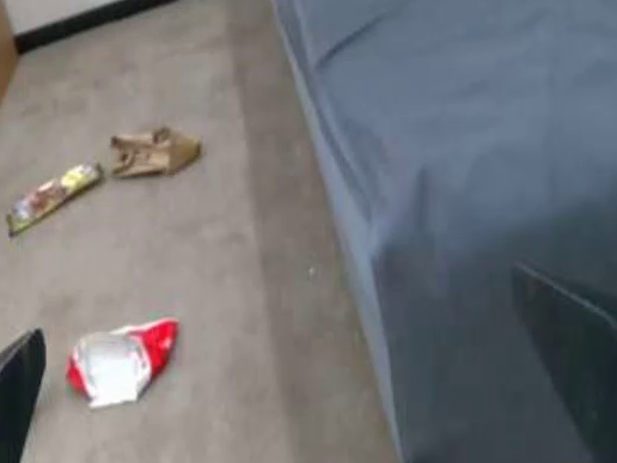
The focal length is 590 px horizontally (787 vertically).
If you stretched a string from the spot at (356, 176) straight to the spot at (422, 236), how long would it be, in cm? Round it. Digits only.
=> 9
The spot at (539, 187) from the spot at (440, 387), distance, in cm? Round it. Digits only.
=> 13
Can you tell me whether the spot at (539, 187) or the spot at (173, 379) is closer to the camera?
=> spot at (539, 187)
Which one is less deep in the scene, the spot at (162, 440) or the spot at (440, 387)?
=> spot at (440, 387)
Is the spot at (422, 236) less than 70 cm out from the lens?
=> yep
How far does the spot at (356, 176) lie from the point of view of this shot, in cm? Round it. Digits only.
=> 49
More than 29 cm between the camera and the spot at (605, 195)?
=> yep
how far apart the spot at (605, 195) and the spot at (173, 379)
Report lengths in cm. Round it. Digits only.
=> 55
